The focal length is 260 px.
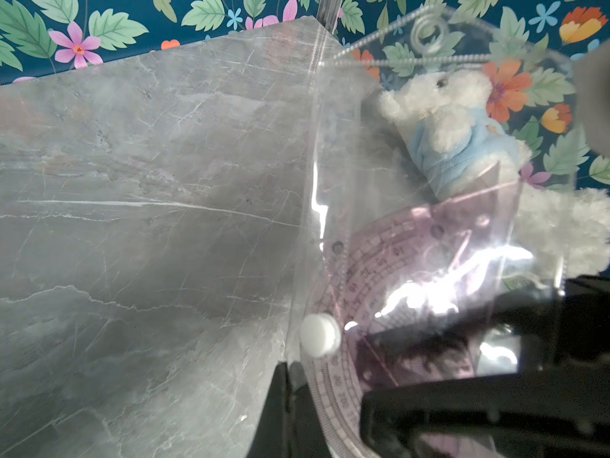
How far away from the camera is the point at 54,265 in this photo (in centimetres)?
24.0

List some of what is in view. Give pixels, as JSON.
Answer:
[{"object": "white snap button", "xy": [320, 334]}]

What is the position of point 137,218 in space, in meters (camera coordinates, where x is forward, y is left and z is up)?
(0.277, 0.189, 0.011)

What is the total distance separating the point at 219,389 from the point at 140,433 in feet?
0.218

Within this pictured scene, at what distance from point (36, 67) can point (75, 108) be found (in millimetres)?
100

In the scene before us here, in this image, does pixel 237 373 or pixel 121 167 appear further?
pixel 121 167

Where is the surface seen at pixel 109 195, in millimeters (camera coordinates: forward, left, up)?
(282, 224, 36)

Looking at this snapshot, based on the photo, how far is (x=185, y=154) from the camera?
0.327 meters

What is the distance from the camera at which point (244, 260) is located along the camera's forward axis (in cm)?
28.5

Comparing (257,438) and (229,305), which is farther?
(229,305)

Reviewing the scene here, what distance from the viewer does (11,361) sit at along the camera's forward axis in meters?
0.203

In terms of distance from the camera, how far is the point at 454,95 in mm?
317

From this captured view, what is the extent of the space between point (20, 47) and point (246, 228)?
0.376 m

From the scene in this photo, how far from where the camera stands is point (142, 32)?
15.34 inches

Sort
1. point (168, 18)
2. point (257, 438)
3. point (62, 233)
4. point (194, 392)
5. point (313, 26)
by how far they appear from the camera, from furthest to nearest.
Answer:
1. point (313, 26)
2. point (168, 18)
3. point (62, 233)
4. point (194, 392)
5. point (257, 438)

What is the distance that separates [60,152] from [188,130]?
147 mm

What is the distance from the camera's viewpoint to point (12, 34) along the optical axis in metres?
0.305

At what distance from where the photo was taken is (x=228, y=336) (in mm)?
248
